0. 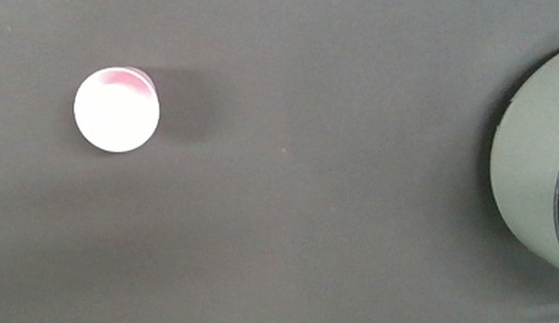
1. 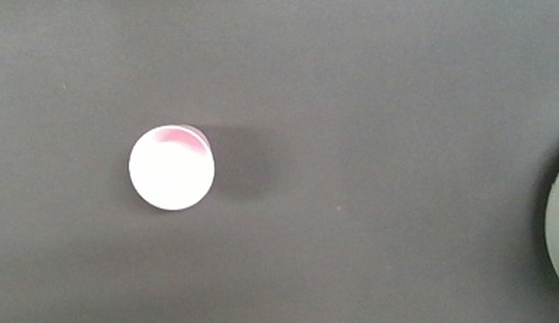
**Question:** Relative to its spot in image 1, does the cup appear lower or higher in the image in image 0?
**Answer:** higher

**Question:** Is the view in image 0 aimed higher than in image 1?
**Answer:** no

